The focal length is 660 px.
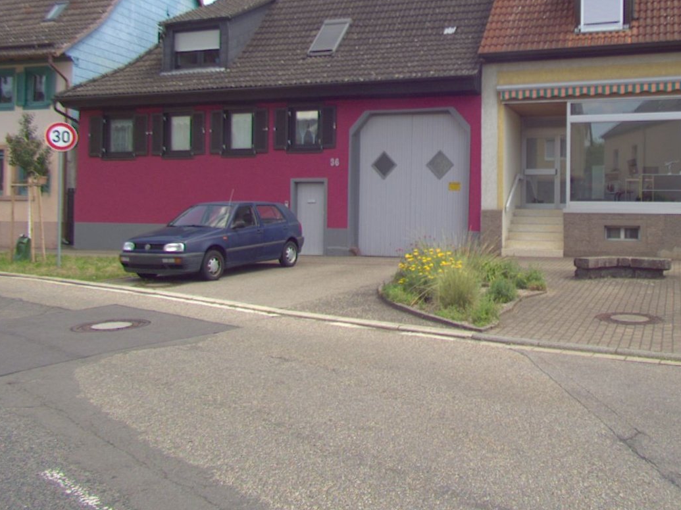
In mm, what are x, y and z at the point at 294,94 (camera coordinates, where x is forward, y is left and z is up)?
(17165, 1173, 4045)

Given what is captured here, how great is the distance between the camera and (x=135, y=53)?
24132 mm

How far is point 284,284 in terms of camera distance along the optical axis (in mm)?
11719

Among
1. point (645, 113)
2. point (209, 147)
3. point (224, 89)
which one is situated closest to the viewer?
point (645, 113)

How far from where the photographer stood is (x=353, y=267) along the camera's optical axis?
14.6 m

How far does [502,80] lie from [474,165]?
2.11m

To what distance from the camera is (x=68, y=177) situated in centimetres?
2212

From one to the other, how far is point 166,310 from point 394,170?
8.66 metres

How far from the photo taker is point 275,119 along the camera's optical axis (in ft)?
59.1

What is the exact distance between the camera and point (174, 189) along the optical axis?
777 inches

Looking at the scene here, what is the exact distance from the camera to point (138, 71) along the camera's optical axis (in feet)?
68.9

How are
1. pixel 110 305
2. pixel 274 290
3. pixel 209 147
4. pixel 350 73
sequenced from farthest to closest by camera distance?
1. pixel 209 147
2. pixel 350 73
3. pixel 274 290
4. pixel 110 305

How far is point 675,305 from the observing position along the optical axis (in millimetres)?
8162

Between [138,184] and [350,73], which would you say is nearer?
[350,73]

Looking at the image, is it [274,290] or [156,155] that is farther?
[156,155]

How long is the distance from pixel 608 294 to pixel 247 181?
454 inches

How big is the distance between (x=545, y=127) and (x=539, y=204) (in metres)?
3.01

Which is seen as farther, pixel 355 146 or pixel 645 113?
pixel 355 146

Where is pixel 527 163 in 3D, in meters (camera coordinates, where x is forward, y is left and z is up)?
(17.24, -5.07, 2.39)

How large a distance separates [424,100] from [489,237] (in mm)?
3753

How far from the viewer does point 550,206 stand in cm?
1694

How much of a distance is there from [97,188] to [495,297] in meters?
15.5

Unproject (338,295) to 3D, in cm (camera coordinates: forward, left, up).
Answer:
(1041, 0, -60)
